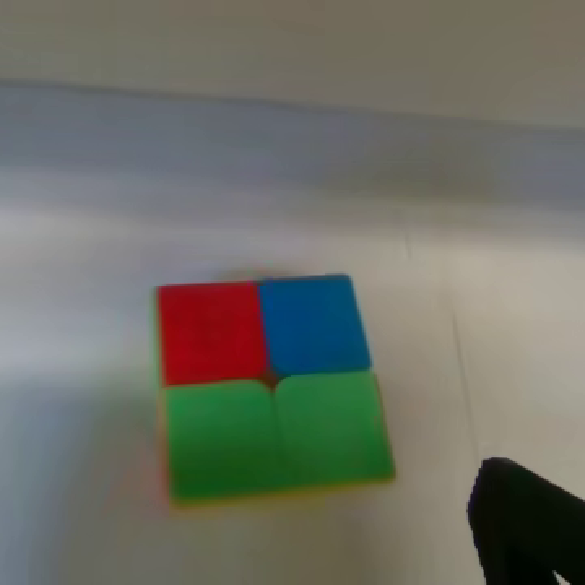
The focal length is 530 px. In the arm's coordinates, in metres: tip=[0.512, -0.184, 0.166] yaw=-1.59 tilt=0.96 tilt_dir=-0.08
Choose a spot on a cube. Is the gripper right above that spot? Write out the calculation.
Cube: pixel (270, 387)
Going straight down, the gripper lands at: (210, 476)
Gap right in the picture ≈ 0.014 m
Gap up in the picture ≈ 0.020 m
Picture right, in the arm's axes = (cos(yaw), sin(yaw)) = (cos(-1.59), sin(-1.59)) = (-0.019, -1.000)
Picture up, in the arm's axes = (-sin(yaw), cos(yaw)) = (1.000, -0.019)
Move = gap right * picture right + gap up * picture up = 0.014 * (-0.019, -1.000) + 0.020 * (1.000, -0.019) = (0.020, -0.014) m
Target = tip + move = (0.512, -0.184) + (0.020, -0.014) = (0.532, -0.198) m
Length of the move = sqrt(0.020^2 + (-0.014)^2) = 0.024 m
Lined up (within 0.02 m)? 0.024 >= 0.02, so no
